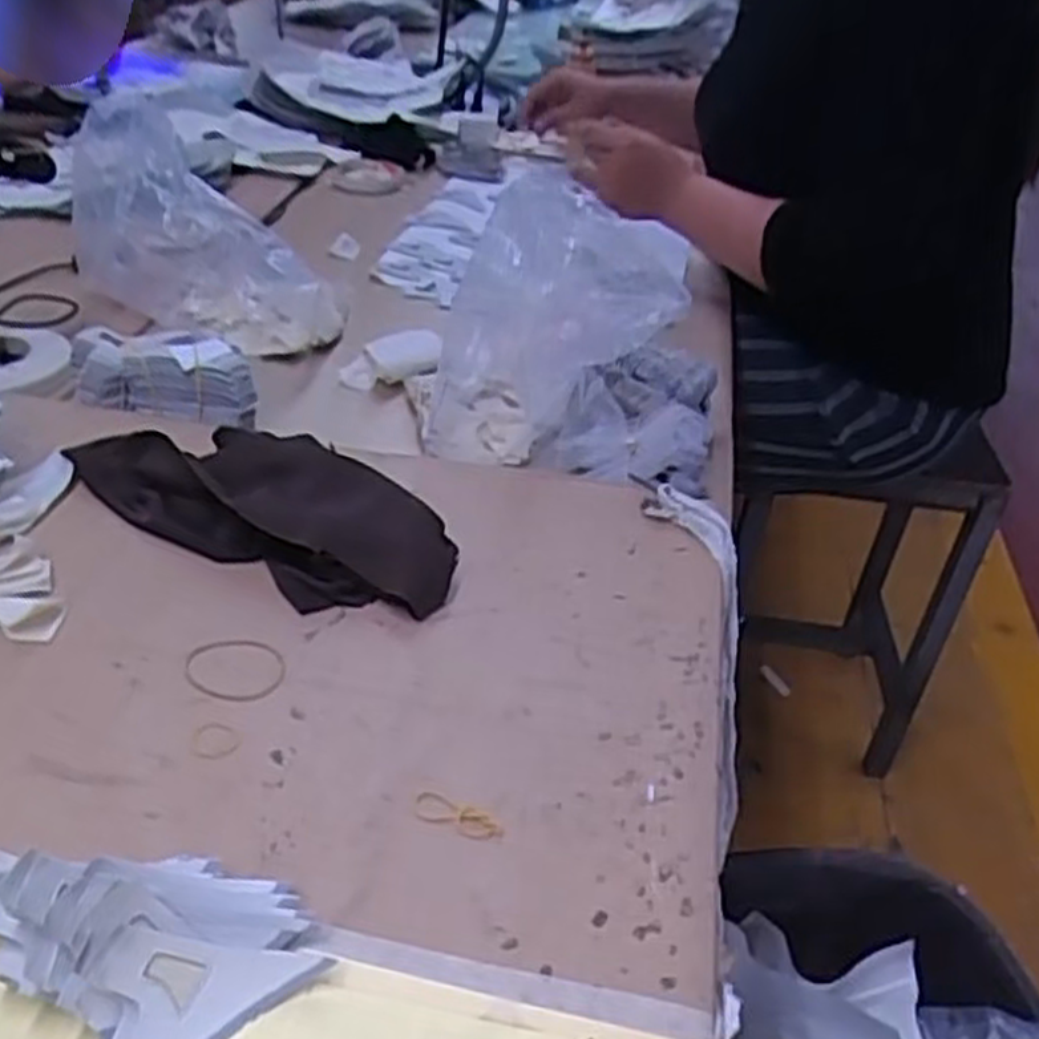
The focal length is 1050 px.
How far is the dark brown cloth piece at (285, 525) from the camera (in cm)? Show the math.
Edges: (106, 437), (438, 610)
Actual span ≈ 23.4 cm
Apparent span = √((438 − 106)² + (610 − 437)²) = 374 px
Depth = focal length × actual span / apparent span = 1050 × 23.4 / 374 = 65.7 cm
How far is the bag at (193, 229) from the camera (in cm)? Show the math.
Edges: (91, 105), (324, 347)
Actual span ≈ 30.5 cm
Apparent span = √((324 − 91)² + (347 − 105)²) = 336 px
Depth = focal length × actual span / apparent span = 1050 × 30.5 / 336 = 95.3 cm
